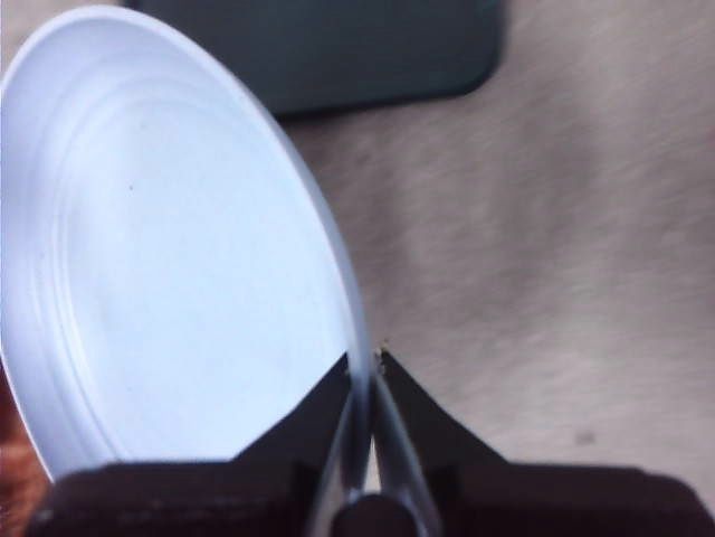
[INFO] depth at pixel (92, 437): 21.9 cm
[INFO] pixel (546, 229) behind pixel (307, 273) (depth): 8.4 cm
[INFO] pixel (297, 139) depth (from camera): 29.7 cm
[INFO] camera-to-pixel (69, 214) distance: 20.9 cm
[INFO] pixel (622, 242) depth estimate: 21.6 cm
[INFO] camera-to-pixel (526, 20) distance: 24.4 cm
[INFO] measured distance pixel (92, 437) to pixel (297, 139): 18.5 cm
